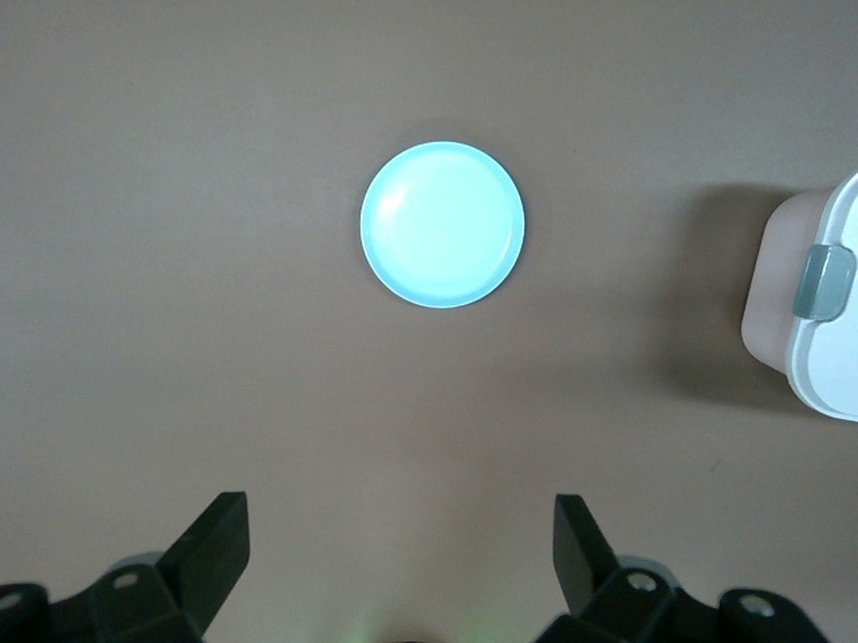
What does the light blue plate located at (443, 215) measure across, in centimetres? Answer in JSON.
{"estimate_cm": 18.4}

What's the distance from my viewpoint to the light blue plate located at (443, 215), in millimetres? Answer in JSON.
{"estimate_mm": 596}

